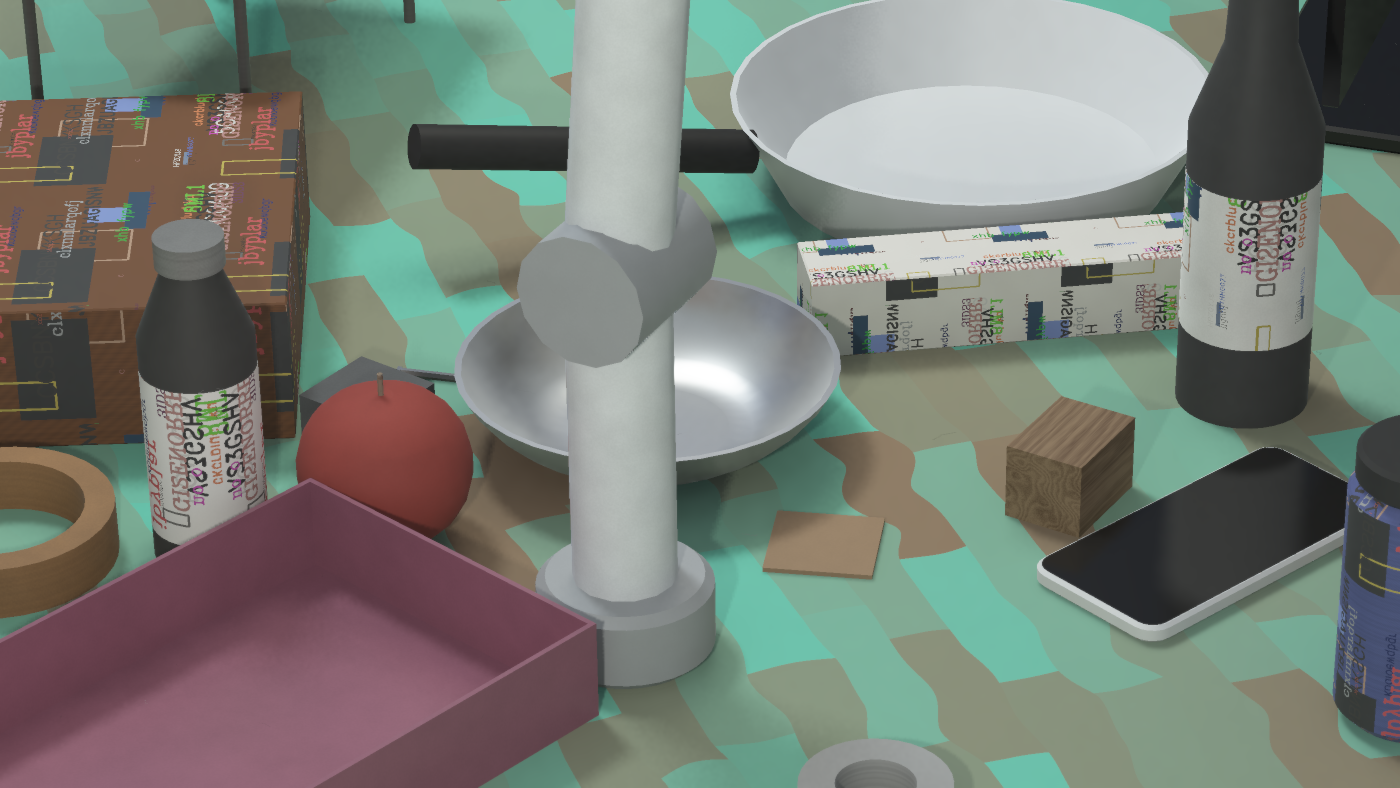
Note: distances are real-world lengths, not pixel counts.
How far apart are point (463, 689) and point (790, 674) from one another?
13.4cm

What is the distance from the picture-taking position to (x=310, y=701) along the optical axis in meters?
1.77

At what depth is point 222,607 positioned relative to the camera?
1829 millimetres

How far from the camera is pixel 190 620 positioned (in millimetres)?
1817

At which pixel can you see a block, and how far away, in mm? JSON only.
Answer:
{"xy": [1069, 466], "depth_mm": 1866}

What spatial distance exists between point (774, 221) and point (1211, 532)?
1.168ft

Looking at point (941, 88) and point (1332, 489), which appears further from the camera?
point (941, 88)

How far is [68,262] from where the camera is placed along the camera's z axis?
1962 millimetres

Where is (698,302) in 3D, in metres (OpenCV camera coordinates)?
(-0.001, -0.042, 2.009)

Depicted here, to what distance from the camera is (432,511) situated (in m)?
1.85

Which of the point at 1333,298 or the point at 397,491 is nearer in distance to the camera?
the point at 397,491

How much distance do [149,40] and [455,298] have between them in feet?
1.11

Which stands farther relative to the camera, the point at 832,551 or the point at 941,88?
the point at 941,88

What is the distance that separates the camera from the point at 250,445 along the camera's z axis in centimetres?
184.2

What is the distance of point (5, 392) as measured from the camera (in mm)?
1942

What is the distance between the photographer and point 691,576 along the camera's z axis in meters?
1.79

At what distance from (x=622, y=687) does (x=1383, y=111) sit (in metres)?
0.63

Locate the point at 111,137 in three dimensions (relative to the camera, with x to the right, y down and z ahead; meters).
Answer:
(-0.279, -0.122, 2.070)

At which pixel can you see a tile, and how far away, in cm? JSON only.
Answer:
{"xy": [824, 545], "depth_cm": 187.3}
